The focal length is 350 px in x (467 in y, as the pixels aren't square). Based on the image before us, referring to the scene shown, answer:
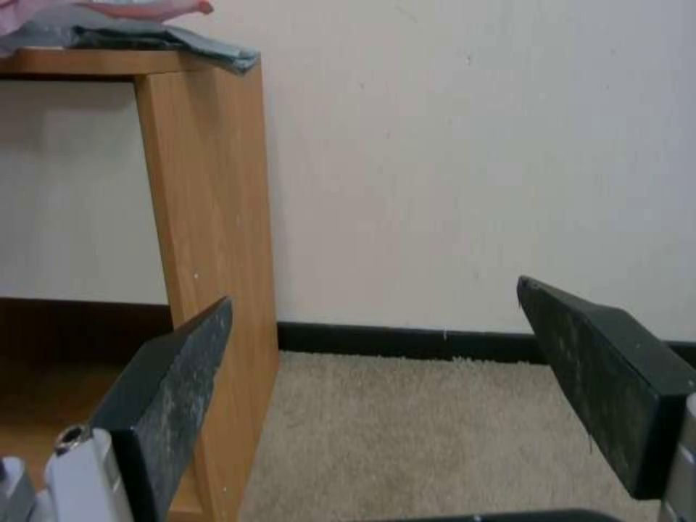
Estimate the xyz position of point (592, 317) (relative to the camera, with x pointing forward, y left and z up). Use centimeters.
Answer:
(9.3, -6.4, -1.1)

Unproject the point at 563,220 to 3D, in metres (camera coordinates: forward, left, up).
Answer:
(0.656, -0.398, 0.059)

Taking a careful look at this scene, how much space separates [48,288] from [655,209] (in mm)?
903

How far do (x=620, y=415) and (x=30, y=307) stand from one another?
779 millimetres

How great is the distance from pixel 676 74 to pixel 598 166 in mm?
144

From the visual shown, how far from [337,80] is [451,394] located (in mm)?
483

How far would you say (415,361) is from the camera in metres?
0.760

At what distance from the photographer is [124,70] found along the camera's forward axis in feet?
0.852

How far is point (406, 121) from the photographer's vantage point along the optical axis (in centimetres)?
61.3

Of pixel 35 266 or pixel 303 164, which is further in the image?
pixel 303 164

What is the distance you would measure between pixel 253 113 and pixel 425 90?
11.18 inches

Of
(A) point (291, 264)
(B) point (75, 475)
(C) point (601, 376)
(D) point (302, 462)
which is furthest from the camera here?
(A) point (291, 264)

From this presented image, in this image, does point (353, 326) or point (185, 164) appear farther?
point (353, 326)

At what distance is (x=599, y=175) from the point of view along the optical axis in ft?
2.059

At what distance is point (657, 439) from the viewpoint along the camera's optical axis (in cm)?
7.3

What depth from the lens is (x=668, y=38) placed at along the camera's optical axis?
55.8 cm

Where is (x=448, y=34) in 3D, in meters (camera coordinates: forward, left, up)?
(0.570, -0.160, 0.276)

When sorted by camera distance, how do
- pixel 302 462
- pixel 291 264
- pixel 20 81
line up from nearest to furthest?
pixel 20 81 < pixel 302 462 < pixel 291 264

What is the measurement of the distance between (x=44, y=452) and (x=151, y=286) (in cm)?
31.8

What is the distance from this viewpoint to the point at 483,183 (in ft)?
2.106

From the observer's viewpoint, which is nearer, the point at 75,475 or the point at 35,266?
the point at 75,475

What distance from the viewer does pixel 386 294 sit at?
719 millimetres

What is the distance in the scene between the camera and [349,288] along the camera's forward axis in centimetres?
71.7
